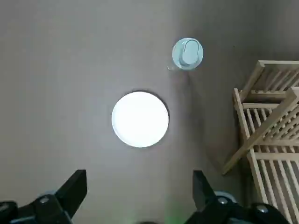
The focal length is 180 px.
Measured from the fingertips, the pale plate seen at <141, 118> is 18 inches away.
